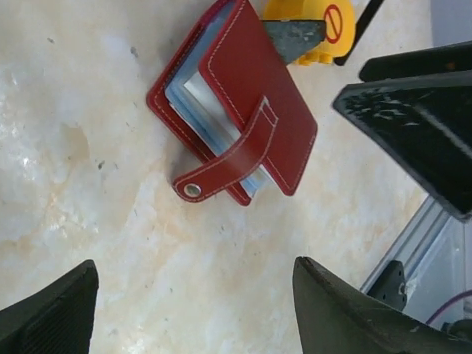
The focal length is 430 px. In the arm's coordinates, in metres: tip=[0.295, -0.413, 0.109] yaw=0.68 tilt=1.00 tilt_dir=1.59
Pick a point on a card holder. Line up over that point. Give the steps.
Card holder: at (245, 74)
Going straight down, the gripper lands at: (74, 232)
Offset right in the image ≈ 0.080 m
Offset up in the image ≈ 0.080 m
Image right, in the arm's axes = (cos(yaw), sin(yaw)) = (cos(0.68), sin(0.68)) = (0.778, 0.629)
Image up, in the arm's axes = (-sin(yaw), cos(yaw)) = (-0.629, 0.778)
Move = offset right × image right + offset up × image up = 0.080 × (0.778, 0.629) + 0.080 × (-0.629, 0.778) = (0.012, 0.113) m
New position = tip + move = (0.295, -0.413) + (0.012, 0.113) = (0.307, -0.300) m
Length of the move = √(0.012² + 0.113²) = 0.114 m
Lined up to begin with (within 0.02 m)? 0.114 ≥ 0.02, so no
